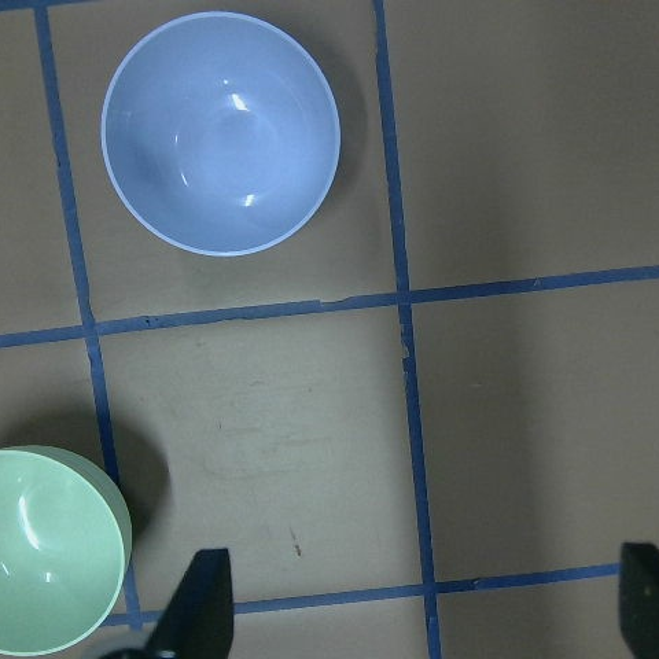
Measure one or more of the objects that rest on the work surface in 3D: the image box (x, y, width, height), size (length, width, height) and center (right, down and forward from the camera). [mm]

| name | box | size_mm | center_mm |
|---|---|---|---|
| blue bowl | [100, 12, 240, 243] | [148, 147, 62] | [-67, -128, 444] |

